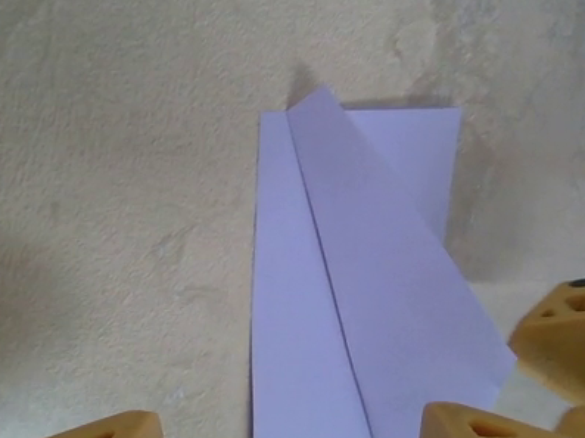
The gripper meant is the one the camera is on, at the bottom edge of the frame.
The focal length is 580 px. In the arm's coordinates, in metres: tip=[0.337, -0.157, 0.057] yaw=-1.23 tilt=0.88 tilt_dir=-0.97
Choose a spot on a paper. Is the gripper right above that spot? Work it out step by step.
Paper: at (370, 328)
Going straight down, the gripper lands at: (134, 350)
Gap right in the image ≈ 0.078 m
Gap up in the image ≈ -0.019 m (measured in the arm's xy plane; from this camera angle, the point appears above the landing spot)
Image right, in the arm's axes = (cos(yaw), sin(yaw)) = (cos(-1.23), sin(-1.23)) = (0.334, -0.942)
Image up, in the arm's axes = (-sin(yaw), cos(yaw)) = (0.942, 0.334)
Move = gap right × image right + gap up × image up = 0.078 × (0.334, -0.942) + (-0.019) × (0.942, 0.334) = (0.008, -0.080) m
New position = tip + move = (0.337, -0.157) + (0.008, -0.080) = (0.345, -0.237) m
Distance to move = √(0.008² + (-0.080)²) = 0.080 m
Lined up (within 0.02 m)? 0.080 ≥ 0.02, so no
